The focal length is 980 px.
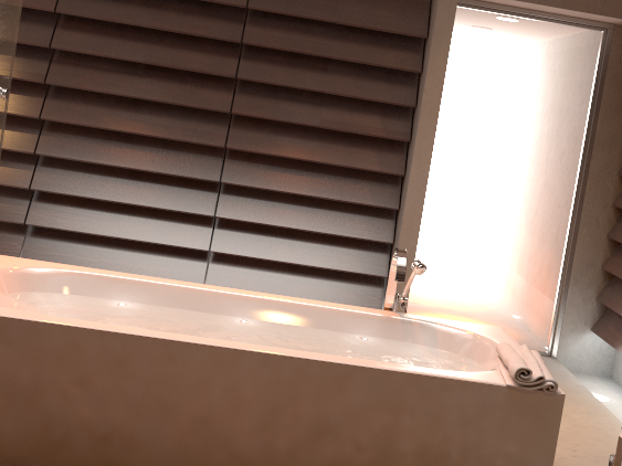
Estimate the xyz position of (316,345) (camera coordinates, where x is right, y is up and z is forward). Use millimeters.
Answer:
(22, -395, 3499)

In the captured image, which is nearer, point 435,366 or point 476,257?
point 435,366

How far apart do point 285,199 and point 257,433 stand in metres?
2.53

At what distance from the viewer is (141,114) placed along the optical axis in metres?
5.30

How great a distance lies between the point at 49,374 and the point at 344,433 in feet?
2.91

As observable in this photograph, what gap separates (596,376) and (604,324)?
0.36m

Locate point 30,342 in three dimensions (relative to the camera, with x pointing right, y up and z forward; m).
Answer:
(-0.82, -0.32, 2.95)

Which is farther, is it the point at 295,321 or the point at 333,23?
the point at 333,23

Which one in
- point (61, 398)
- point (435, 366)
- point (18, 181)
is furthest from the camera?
point (18, 181)

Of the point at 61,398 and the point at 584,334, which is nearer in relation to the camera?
the point at 61,398

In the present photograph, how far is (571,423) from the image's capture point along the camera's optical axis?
4.50m

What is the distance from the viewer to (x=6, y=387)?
2963 millimetres

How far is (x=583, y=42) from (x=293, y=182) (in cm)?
190

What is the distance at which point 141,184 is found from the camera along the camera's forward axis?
5.36 meters

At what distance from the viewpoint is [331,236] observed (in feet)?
17.8

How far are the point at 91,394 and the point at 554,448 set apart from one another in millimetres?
1406

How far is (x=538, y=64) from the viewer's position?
560 centimetres

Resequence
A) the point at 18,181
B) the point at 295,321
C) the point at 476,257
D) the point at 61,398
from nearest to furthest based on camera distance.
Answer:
1. the point at 61,398
2. the point at 295,321
3. the point at 18,181
4. the point at 476,257

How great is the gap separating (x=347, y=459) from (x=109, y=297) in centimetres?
121

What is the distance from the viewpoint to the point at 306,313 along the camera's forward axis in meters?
3.77

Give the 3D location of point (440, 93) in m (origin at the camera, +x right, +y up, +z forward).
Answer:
(0.68, 0.73, 5.09)

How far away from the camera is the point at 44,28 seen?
5229mm

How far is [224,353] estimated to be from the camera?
9.71 feet
